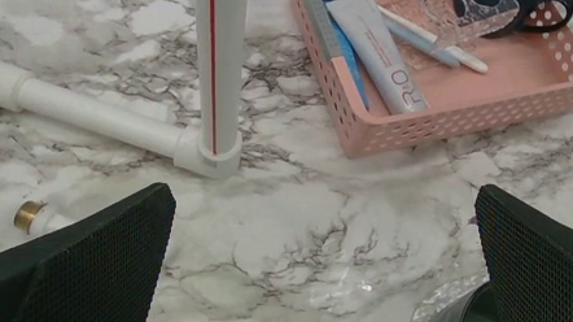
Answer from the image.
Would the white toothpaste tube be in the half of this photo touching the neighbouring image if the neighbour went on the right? yes
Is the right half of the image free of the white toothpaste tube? no
